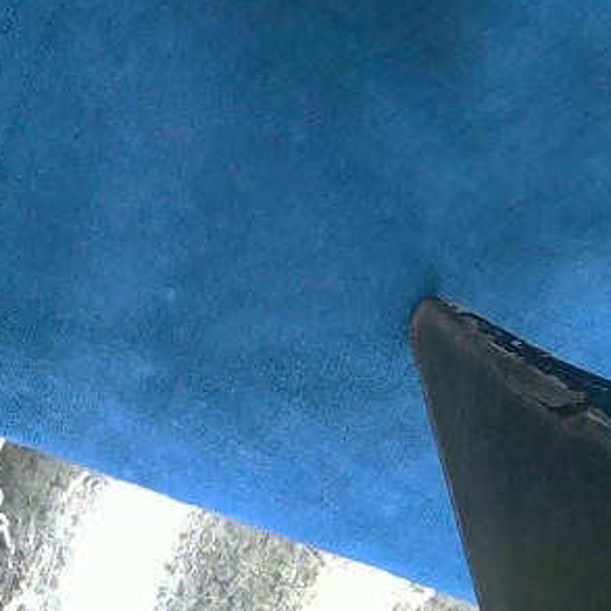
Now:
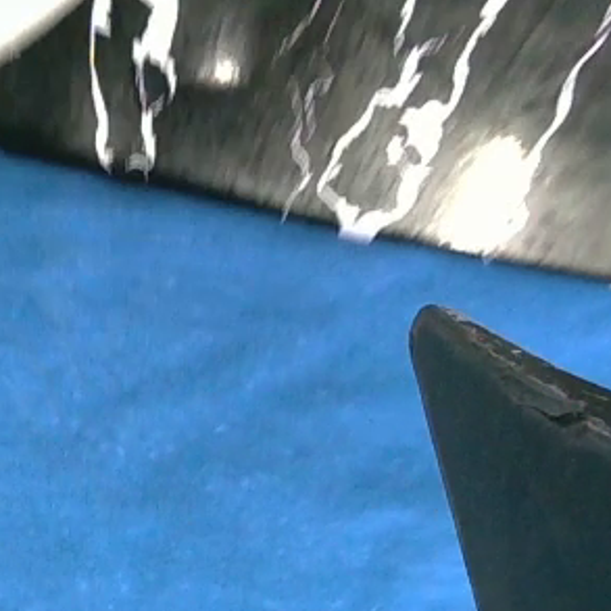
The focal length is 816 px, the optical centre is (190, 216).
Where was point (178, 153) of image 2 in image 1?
out of view
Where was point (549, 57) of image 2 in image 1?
out of view
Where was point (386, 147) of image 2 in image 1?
out of view
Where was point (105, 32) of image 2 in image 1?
out of view
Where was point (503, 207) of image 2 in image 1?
out of view
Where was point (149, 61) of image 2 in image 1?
out of view
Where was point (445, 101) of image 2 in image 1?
out of view
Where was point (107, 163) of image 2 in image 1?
out of view
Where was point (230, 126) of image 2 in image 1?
out of view
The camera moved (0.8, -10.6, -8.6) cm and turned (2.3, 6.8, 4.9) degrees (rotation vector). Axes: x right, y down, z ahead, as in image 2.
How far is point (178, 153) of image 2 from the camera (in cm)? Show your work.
Same point in image 1: out of view, so can't triangulate
Estimated depth ≈ 18.2 cm
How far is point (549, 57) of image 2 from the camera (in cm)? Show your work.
Same point in image 1: out of view, so can't triangulate
Estimated depth ≈ 18.3 cm
